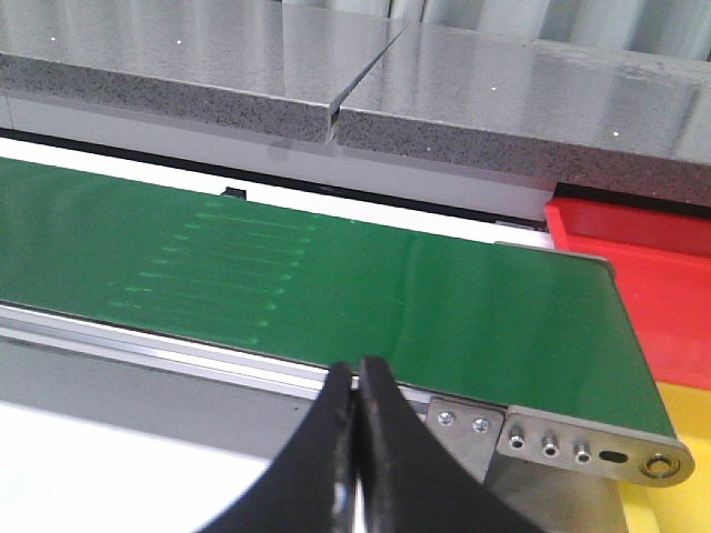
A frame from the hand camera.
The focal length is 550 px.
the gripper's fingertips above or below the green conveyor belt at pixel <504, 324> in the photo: below
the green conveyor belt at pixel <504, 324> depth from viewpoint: 296 millimeters
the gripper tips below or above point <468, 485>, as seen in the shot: above
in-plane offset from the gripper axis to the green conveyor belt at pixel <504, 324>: 78 millimeters right, then 69 millimeters down
